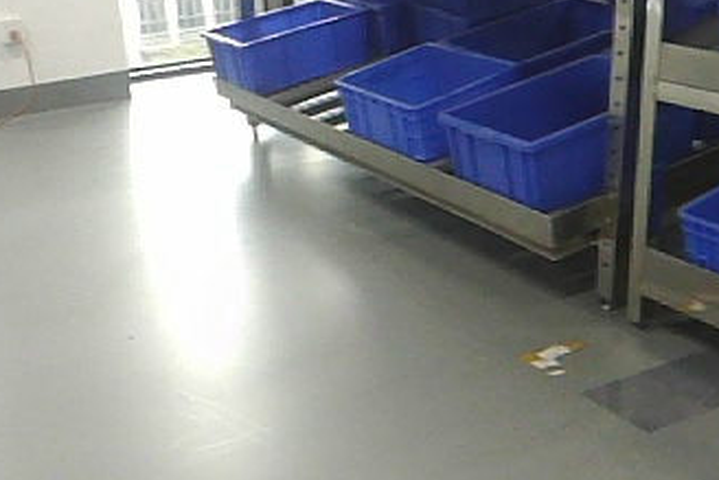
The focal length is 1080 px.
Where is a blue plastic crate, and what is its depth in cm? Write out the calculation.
Position in the image: (279, 49)
Edges: (217, 68), (370, 22)
Span in the image = sqrt((370 - 217)**2 + (68 - 22)**2) = 160 px
Actual span ~ 48.1 cm
Distance from the camera = focal length * actual span / span in the image = 1080 * 48.1 / 160 = 324.7 cm
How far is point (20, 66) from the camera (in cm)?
390.1
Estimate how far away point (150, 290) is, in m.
2.50
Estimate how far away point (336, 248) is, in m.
2.67
